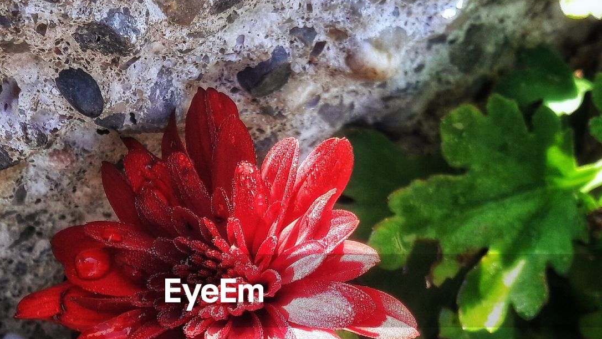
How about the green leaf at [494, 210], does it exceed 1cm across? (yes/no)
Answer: Yes
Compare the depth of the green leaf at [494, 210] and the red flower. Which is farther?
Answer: The green leaf
